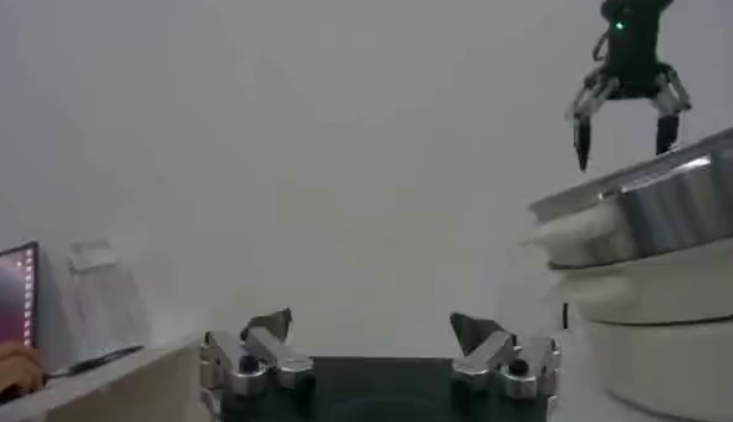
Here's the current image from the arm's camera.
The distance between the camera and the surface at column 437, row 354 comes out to 704 mm.
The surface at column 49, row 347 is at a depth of 715 mm.
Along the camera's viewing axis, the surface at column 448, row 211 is 710 mm out.
